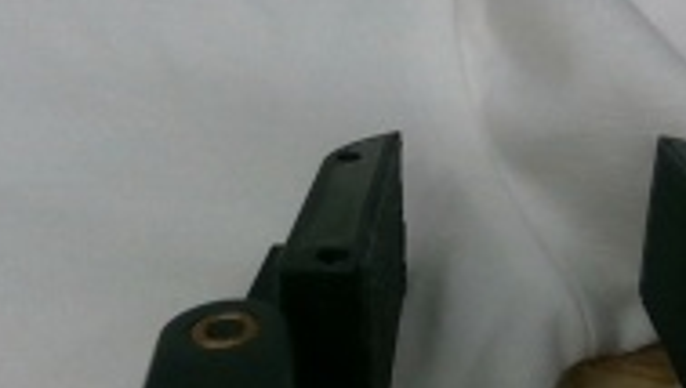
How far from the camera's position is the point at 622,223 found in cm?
9.8

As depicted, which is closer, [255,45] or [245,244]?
[245,244]

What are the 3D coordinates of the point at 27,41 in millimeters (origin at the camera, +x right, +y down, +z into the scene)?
(-51, -25, 137)

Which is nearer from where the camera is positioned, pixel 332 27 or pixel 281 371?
pixel 281 371

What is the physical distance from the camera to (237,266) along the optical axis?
0.330 feet

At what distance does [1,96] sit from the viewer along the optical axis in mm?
133

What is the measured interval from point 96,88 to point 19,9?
0.070 ft

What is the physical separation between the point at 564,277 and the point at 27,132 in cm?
8.6

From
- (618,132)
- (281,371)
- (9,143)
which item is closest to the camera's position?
(281,371)

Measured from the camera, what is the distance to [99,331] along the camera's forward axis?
0.107m

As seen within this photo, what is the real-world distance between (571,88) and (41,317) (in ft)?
0.263

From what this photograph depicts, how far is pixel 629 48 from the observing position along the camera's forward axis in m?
0.105

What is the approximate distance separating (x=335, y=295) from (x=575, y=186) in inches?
1.75

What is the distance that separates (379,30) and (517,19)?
0.087 ft

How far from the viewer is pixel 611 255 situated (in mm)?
97

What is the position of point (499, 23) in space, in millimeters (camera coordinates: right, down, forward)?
(24, -26, 119)

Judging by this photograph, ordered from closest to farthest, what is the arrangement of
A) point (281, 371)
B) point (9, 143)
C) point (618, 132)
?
1. point (281, 371)
2. point (618, 132)
3. point (9, 143)

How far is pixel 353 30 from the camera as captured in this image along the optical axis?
135mm

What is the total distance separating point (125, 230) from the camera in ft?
0.397

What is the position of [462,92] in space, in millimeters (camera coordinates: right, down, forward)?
(18, -15, 114)

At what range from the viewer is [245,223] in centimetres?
10.6

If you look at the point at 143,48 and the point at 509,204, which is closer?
the point at 509,204
